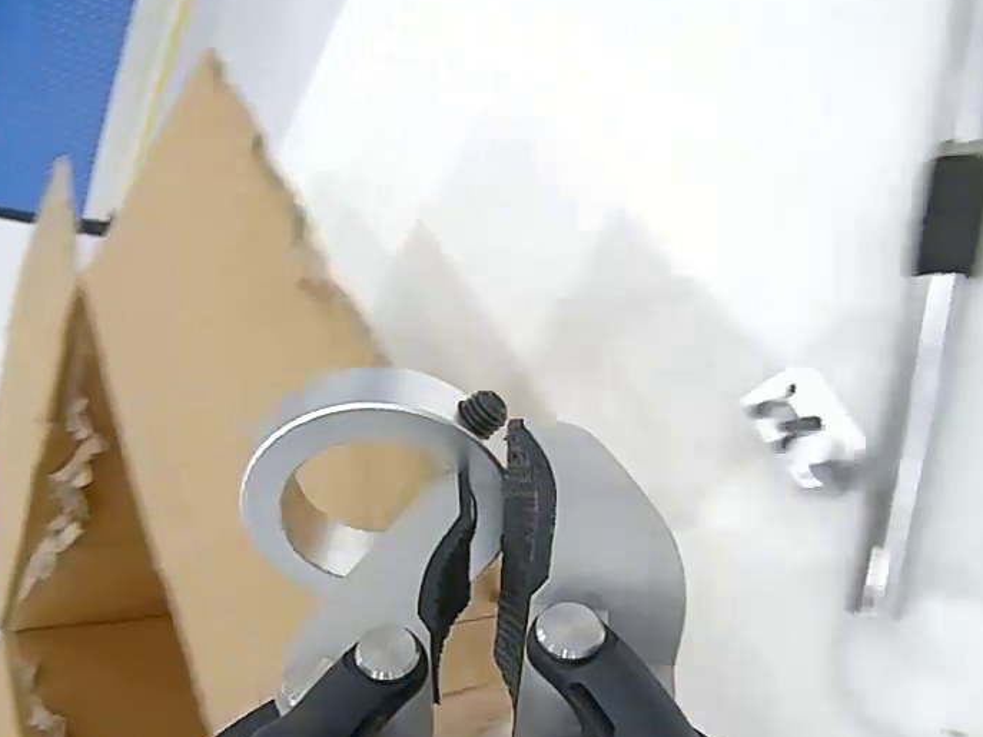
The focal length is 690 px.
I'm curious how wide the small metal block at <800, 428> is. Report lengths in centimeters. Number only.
2.6
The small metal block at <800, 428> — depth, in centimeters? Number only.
22.8
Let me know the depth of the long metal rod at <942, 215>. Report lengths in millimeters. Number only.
182
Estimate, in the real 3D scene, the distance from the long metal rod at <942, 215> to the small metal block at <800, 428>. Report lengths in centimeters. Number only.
7.6
